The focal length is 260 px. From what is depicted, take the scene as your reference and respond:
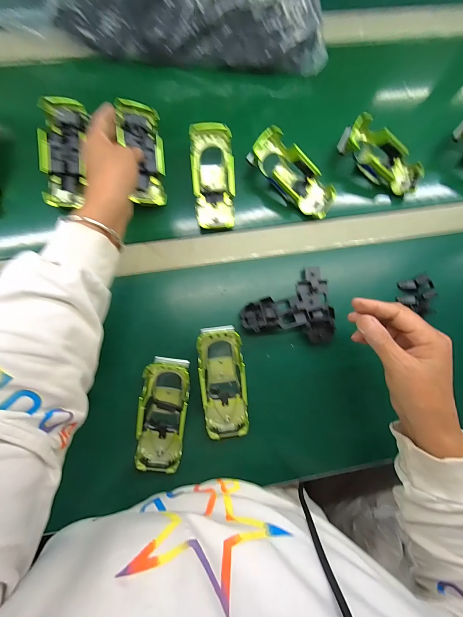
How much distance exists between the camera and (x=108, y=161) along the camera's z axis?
283mm

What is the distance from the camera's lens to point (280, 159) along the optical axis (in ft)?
1.257

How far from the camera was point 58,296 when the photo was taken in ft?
0.708

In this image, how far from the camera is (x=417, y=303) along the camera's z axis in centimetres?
36.5

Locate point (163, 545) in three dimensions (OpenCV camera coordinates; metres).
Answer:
(-0.054, 0.186, 0.204)

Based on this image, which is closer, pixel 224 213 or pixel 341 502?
pixel 224 213

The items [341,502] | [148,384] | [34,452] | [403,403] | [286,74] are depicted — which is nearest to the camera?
[34,452]

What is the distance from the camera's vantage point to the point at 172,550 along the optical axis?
0.200 metres

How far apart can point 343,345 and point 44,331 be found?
382 millimetres

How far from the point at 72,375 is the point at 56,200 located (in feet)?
0.864

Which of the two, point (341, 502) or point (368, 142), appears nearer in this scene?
point (368, 142)

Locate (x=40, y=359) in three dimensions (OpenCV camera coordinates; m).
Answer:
(-0.151, 0.041, 0.206)

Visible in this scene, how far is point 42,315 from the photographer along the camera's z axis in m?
0.207

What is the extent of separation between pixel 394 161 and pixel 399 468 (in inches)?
16.77

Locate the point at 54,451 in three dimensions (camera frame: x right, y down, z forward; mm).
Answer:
(-146, 118, 215)

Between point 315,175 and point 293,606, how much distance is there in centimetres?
44.9

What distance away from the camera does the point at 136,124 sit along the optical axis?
35.5cm

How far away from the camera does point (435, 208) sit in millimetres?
399

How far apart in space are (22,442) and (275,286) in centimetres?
31.6

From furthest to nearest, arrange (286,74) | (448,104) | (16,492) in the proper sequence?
(448,104) > (286,74) > (16,492)

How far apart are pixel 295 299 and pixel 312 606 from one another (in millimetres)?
278

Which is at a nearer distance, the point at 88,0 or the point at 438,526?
the point at 438,526

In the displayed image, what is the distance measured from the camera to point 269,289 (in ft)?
1.247
